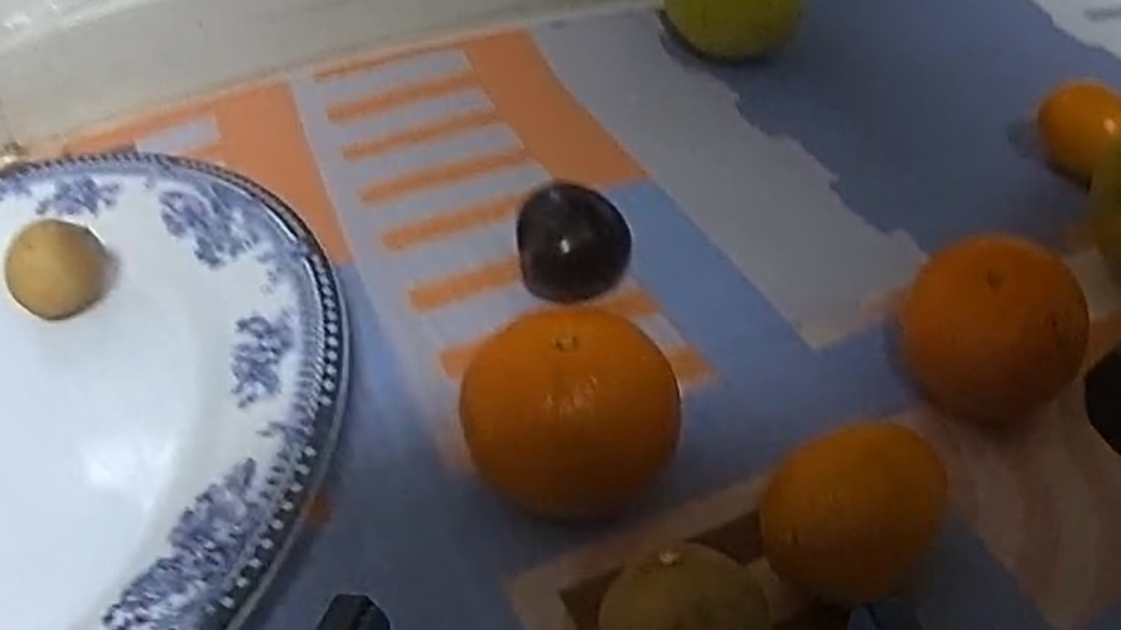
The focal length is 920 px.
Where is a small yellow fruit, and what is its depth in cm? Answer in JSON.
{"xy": [57, 271], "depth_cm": 19.7}
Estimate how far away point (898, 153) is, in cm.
27.0
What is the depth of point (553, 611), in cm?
15.9
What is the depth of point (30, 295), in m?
0.20
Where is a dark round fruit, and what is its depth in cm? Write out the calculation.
Location: (572, 237)
Opposite edges: (517, 242), (630, 242)
Size in the image = 630 − 517 = 113 px
Actual size ≈ 2.6 cm
Depth = focal length × actual size ÷ size in the image = 920 × 2.6 ÷ 113 = 21.2 cm
